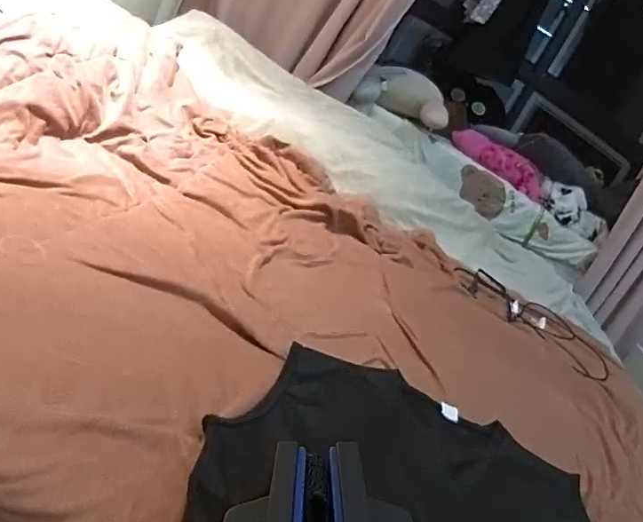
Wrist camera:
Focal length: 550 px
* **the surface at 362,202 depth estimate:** 113.0 centimetres
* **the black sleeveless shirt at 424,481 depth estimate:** 46.1 centimetres
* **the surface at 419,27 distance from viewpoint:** 231.3 centimetres
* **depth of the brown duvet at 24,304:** 41.1 centimetres
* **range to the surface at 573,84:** 247.3 centimetres
